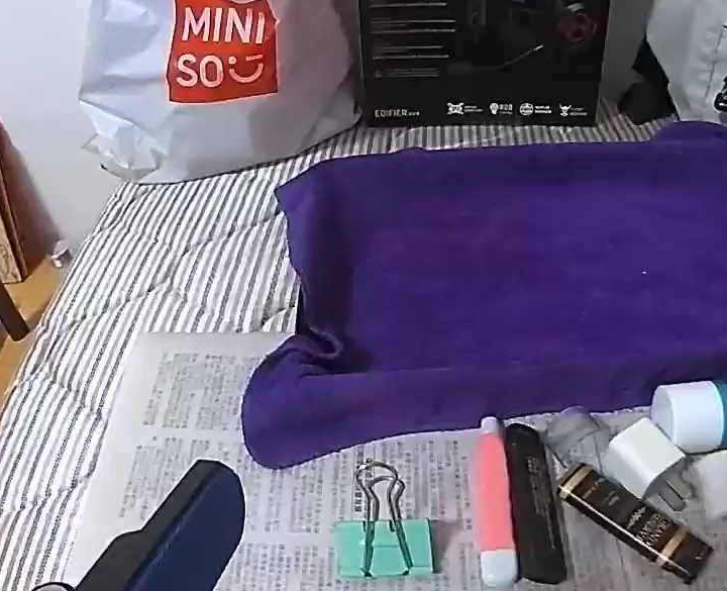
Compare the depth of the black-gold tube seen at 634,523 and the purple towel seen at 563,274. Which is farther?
purple towel
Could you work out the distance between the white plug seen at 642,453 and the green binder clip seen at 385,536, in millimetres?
122
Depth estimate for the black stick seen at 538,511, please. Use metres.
0.255
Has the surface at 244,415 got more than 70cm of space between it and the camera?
nope
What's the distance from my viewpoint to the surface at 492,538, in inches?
9.9
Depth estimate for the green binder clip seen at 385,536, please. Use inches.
10.1
